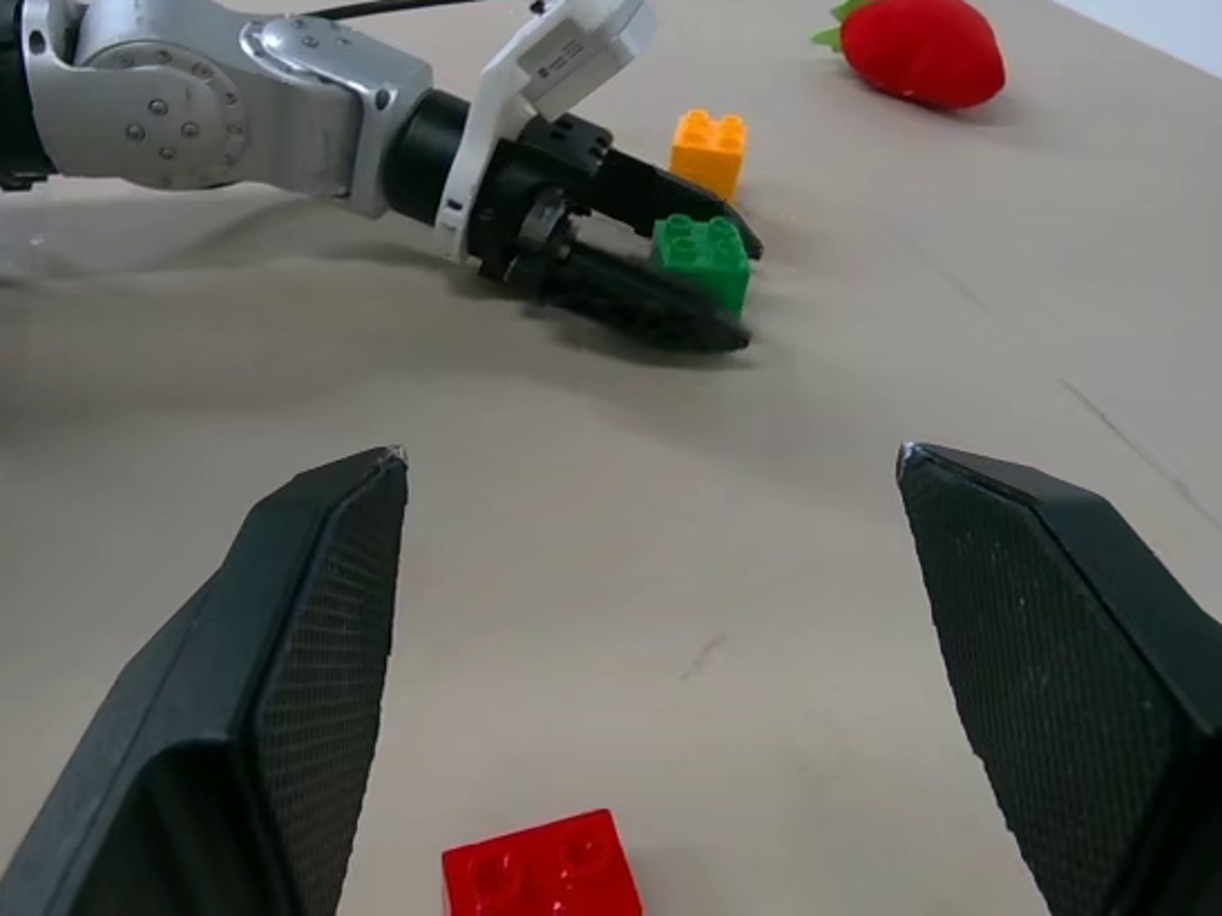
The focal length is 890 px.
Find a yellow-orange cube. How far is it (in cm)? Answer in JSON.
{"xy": [709, 153], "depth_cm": 36.7}
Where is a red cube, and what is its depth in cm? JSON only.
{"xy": [541, 874], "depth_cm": 14.5}
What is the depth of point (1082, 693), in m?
0.068
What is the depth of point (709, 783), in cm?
19.3
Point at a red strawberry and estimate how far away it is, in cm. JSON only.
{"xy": [919, 48], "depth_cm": 48.9}
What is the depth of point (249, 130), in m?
0.295
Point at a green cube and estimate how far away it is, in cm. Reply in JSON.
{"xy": [700, 262], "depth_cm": 30.4}
